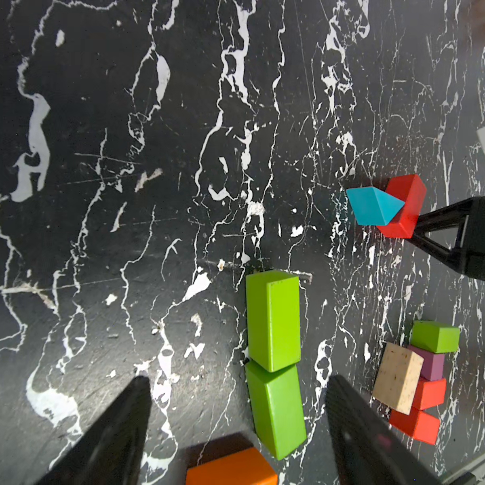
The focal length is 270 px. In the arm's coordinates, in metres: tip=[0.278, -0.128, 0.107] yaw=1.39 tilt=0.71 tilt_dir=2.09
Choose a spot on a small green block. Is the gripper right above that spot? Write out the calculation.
Small green block: pixel (435, 337)
Going straight down, the gripper lands at: (159, 317)
Offset right in the picture: about 0.314 m
Offset up in the picture: about -0.068 m
Picture right, in the arm's axes = (cos(yaw), sin(yaw)) = (cos(1.39), sin(1.39)) = (0.180, 0.984)
Picture up, in the arm's axes = (-sin(yaw), cos(yaw)) = (-0.984, 0.180)
Move = offset right * picture right + offset up * picture up = 0.314 * (0.180, 0.984) + (-0.068) * (-0.984, 0.180) = (0.123, 0.297) m
Target = tip + move = (0.278, -0.128) + (0.123, 0.297) = (0.401, 0.169) m
Distance to move = sqrt(0.123^2 + 0.297^2) = 0.321 m
Lined up (within 0.02 m)? 0.321 >= 0.02, so no
